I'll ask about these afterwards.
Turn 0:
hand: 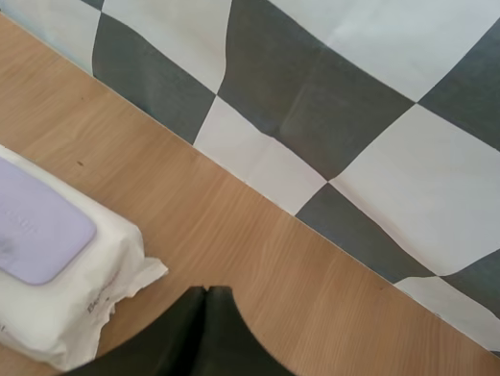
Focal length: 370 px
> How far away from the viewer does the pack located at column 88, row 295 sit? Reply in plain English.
Close to 11.0 in.
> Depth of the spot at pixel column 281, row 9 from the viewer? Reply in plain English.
Roughly 10.9 in.
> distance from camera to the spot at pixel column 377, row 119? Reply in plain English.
About 11.9 in.
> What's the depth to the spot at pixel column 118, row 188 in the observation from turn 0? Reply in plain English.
Depth: 16.1 in.
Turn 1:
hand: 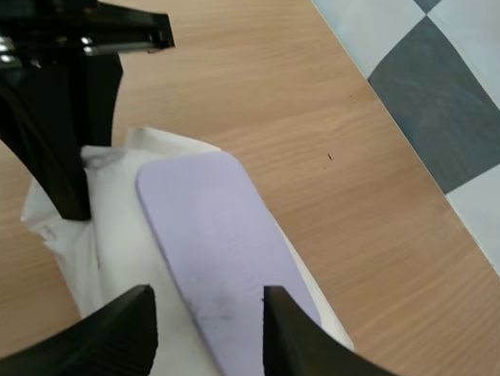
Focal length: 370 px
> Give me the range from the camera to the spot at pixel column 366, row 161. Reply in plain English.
14.3 in from the camera.
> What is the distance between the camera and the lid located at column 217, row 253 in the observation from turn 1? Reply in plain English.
Its depth is about 6.5 in.
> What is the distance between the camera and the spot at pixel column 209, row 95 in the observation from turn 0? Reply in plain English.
About 16.4 in from the camera.
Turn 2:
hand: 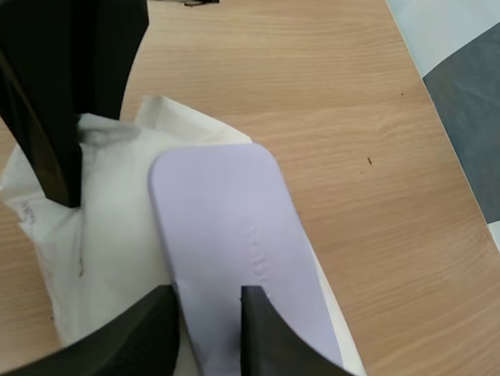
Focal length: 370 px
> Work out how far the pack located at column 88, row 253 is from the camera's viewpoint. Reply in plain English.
The camera is 4.7 in from the pack located at column 88, row 253.
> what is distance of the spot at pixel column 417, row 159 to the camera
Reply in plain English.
12.9 in, roughly.
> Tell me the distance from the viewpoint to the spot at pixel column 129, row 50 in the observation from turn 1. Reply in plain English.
It's roughly 7.9 in from the lens.
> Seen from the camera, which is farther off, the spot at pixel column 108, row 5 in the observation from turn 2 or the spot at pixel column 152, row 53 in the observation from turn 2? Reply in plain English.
That would be the spot at pixel column 152, row 53 in the observation from turn 2.
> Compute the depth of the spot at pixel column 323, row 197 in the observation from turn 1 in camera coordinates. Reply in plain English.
Close to 12.8 in.
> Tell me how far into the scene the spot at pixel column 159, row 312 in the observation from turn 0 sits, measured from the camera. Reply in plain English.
Estimated at 14.0 in.
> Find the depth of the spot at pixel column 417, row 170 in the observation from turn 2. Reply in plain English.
The depth is 12.7 in.
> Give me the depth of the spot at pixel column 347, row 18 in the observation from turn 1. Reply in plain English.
That's 16.9 in.
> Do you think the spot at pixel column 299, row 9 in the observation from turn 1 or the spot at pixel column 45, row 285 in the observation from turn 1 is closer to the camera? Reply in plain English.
That would be the spot at pixel column 45, row 285 in the observation from turn 1.
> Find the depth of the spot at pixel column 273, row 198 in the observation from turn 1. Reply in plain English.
Roughly 12.1 in.
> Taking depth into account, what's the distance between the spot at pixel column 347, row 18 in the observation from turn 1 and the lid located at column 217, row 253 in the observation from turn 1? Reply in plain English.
Roughly 14.5 in.
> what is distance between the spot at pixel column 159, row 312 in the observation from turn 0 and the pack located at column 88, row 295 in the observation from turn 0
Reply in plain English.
Straight line: 3.6 in.
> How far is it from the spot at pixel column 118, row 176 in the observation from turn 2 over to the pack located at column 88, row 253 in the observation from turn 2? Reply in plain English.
They're about 1.1 in apart.
